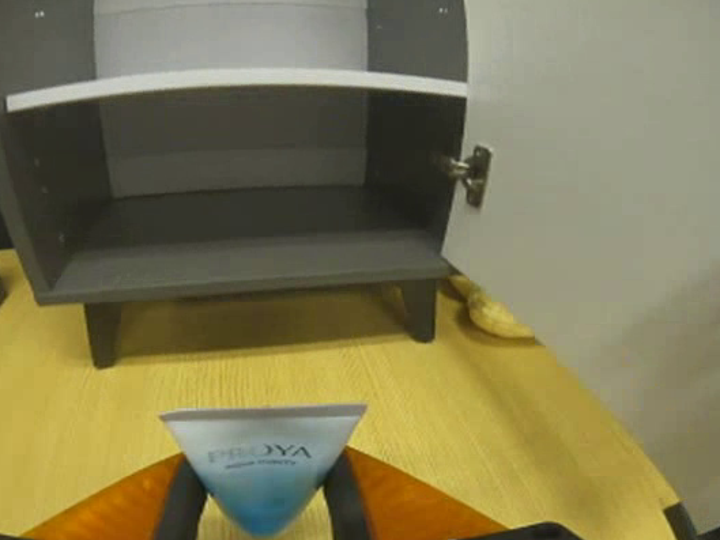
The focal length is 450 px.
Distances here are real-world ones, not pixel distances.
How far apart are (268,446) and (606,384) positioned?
0.247 meters

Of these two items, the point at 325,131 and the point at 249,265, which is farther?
the point at 325,131

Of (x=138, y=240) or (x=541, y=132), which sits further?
(x=138, y=240)

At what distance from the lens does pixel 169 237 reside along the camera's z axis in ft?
1.498

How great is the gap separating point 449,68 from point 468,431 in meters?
0.392

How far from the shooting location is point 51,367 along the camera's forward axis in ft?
1.241

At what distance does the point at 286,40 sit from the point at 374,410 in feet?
1.799

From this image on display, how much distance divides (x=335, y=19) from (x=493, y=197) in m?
0.397

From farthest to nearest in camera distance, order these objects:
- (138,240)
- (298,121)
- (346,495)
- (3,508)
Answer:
(298,121)
(138,240)
(3,508)
(346,495)

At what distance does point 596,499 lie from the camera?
0.301m

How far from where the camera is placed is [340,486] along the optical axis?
122 millimetres

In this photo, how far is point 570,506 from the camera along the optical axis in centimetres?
29.5

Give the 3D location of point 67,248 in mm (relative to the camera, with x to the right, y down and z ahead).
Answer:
(-297, -32, 388)

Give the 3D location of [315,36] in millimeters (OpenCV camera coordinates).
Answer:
(-43, -381, 550)

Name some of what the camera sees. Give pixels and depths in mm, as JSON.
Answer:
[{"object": "box", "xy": [263, 461], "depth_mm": 121}]

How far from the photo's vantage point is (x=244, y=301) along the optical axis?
538 mm

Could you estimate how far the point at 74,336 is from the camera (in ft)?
1.424

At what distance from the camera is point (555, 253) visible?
0.312 m
